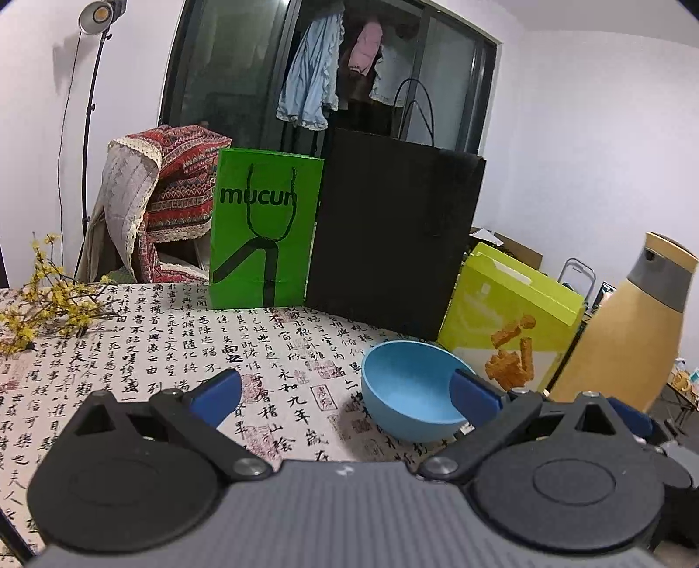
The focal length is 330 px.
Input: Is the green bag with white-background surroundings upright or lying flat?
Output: Upright
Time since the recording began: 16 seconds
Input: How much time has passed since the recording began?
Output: 16 seconds
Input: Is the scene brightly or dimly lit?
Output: The scene is brightly lit.
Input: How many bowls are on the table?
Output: There is one bowl on the table.
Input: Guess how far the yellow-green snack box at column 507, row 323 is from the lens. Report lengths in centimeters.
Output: Approximately 46.1 cm
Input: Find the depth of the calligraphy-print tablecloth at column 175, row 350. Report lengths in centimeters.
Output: Approximately 43.0 cm
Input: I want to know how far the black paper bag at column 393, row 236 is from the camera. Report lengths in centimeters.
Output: Approximately 54.6 cm
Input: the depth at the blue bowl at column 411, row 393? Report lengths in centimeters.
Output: Approximately 42.7 cm
